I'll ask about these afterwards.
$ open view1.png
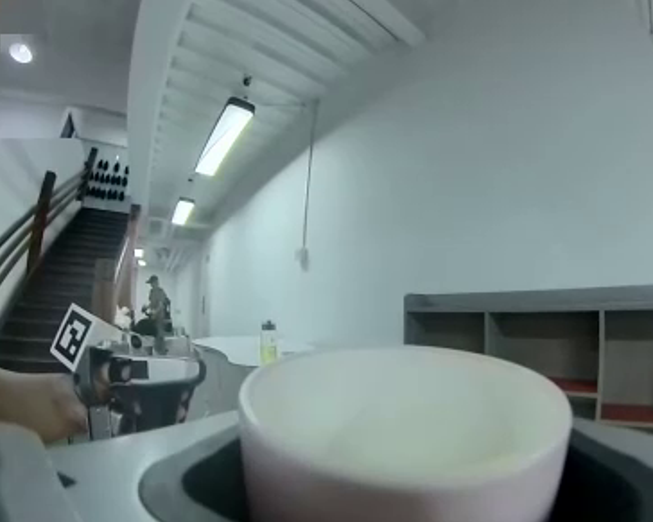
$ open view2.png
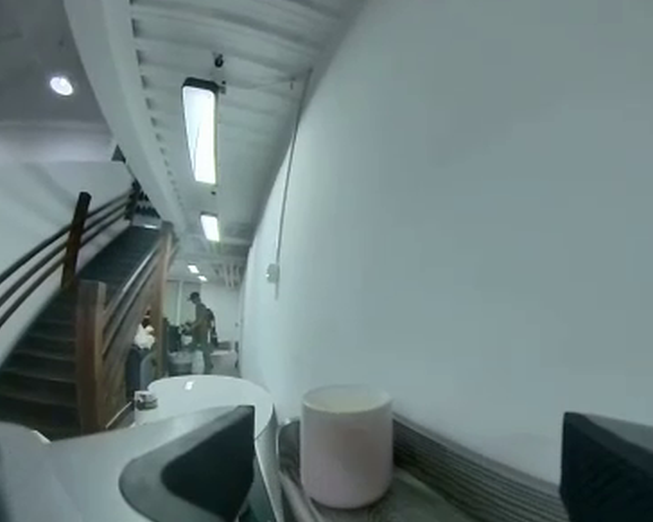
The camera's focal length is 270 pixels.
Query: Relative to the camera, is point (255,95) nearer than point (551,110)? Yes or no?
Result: No
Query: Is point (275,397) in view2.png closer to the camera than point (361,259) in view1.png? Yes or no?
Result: Yes
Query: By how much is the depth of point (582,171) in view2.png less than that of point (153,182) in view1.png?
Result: 3.5 metres
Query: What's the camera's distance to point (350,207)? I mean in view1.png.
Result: 1.5 metres
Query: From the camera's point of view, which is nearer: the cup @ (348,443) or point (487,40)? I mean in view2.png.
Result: The cup @ (348,443)
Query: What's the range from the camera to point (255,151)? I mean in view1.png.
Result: 2.9 metres
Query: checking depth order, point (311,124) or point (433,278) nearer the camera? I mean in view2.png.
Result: Point (433,278)
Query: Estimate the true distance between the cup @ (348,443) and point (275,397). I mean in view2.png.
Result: 1.1 metres
